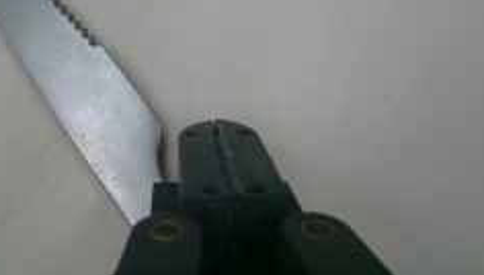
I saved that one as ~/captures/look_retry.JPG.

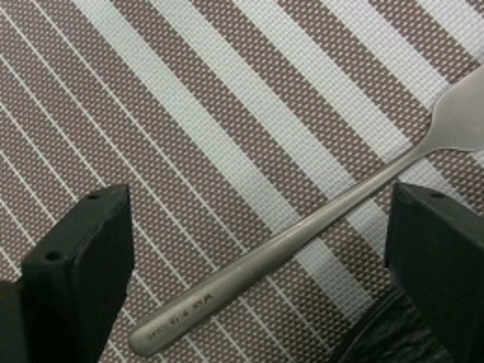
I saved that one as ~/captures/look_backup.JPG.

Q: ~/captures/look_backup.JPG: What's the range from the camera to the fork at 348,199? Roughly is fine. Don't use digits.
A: Fourteen centimetres.
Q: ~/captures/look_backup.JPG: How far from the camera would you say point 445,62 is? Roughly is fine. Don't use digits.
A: Fourteen centimetres.
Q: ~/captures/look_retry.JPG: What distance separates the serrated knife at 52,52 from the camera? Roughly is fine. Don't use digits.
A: Twelve centimetres.
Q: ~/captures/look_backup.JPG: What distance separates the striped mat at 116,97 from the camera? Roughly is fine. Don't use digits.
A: Sixteen centimetres.
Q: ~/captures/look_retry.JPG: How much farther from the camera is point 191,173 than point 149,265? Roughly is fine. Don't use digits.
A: Two centimetres.
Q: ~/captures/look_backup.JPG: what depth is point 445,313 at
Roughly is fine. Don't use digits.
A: Eight centimetres.
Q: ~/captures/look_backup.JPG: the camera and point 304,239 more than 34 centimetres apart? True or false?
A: False.
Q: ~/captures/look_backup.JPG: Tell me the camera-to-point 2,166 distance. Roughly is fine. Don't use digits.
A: Sixteen centimetres.
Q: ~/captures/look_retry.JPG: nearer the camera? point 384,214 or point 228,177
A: Point 228,177.
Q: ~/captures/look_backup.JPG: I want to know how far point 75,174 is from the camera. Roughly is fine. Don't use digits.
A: Sixteen centimetres.
